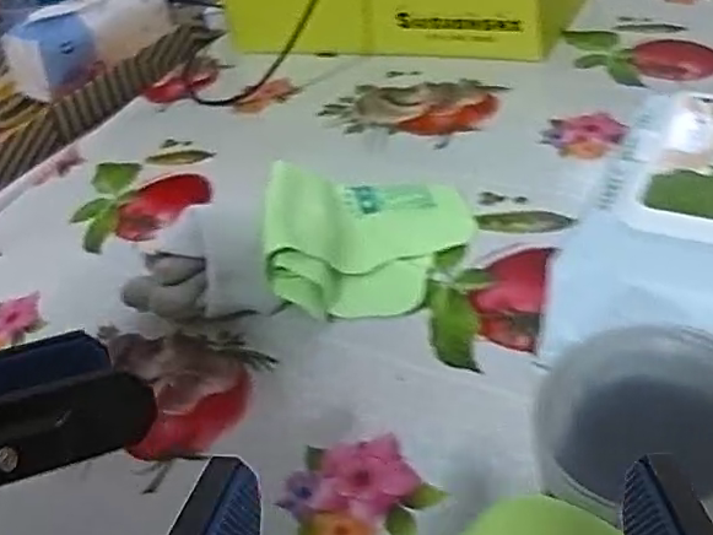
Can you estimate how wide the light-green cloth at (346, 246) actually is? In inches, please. 3.3 in
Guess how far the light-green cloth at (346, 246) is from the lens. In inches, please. 14.4 in
